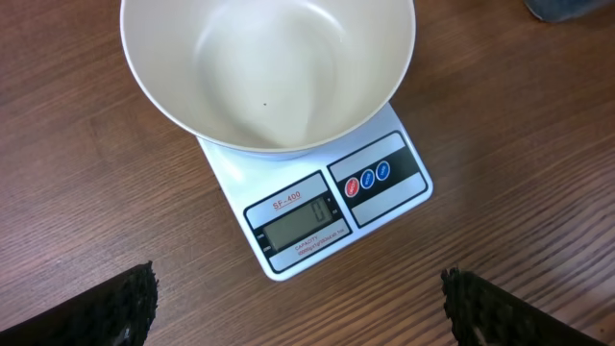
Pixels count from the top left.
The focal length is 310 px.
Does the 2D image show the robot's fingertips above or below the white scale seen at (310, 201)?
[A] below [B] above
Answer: A
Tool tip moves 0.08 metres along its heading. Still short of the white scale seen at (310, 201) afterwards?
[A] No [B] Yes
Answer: B
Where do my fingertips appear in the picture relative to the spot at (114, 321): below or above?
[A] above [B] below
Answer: A
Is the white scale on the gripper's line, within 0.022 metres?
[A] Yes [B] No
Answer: B
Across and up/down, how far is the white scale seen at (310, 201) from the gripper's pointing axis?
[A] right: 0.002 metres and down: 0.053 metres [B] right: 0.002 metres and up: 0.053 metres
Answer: A
